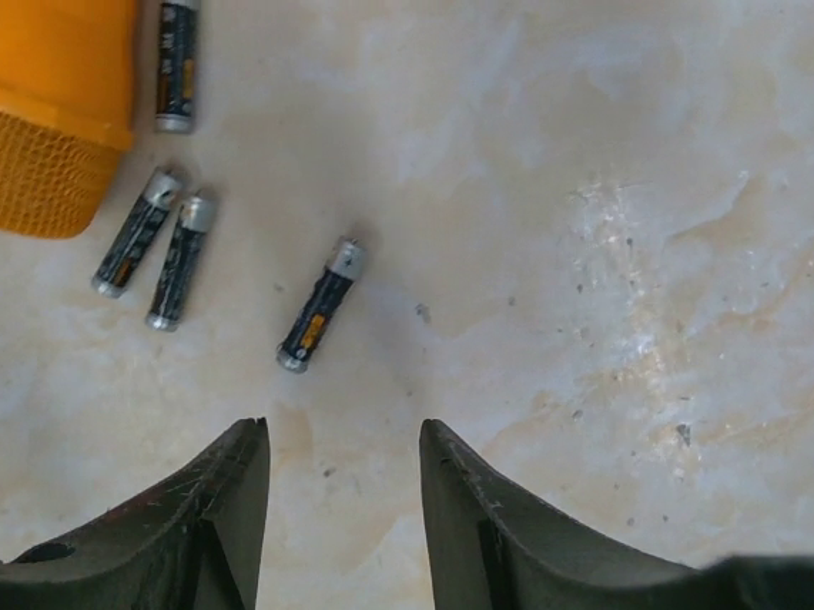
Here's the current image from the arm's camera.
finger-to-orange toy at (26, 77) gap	11 centimeters.
